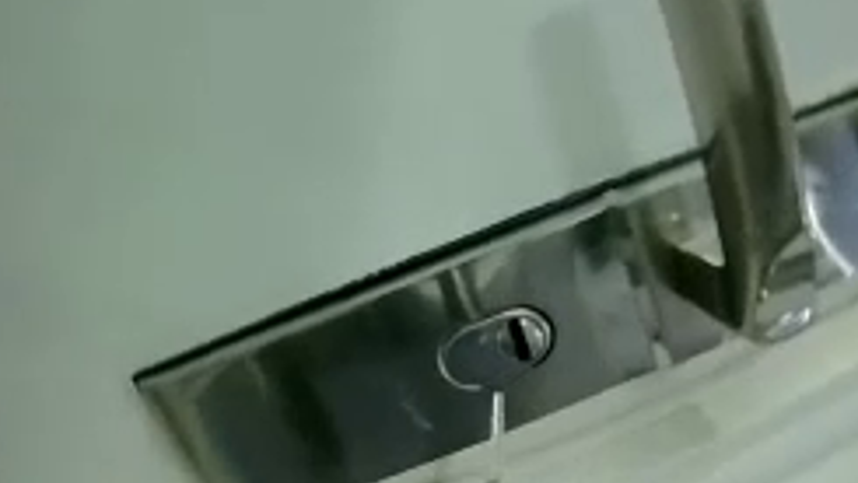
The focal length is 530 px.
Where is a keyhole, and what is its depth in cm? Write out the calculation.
Position in the image: (499, 344)
Edge pixels: (447, 376), (550, 325)
Size in pixels = √((550 − 447)² + (376 − 325)²) = 115 px
Real size ≈ 3.9 cm
Depth = focal length × real size ÷ size in pixels = 530 × 3.9 ÷ 115 = 18.0 cm
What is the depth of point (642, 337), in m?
0.181
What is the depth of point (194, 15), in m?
0.156
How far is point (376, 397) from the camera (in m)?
0.177
